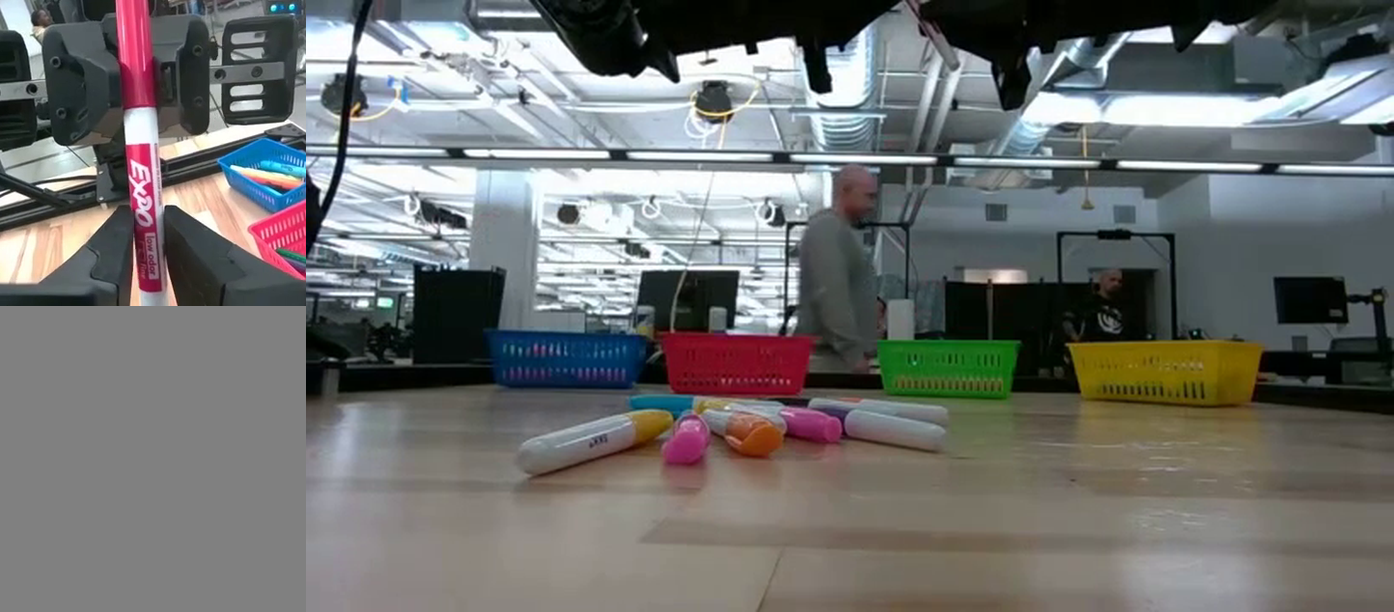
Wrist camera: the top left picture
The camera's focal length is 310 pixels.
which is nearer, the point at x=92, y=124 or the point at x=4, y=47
The point at x=92, y=124.
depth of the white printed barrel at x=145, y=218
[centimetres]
10.1 centimeters, roughly.
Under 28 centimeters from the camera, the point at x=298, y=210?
no
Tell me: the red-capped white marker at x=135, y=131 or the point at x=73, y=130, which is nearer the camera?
The red-capped white marker at x=135, y=131 is closer.
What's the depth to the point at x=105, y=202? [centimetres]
Looks like 62.9 centimeters.
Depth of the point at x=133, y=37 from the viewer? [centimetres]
It's roughly 10.0 centimeters from the lens.
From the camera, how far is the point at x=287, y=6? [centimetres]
Maybe 403.3 centimeters.
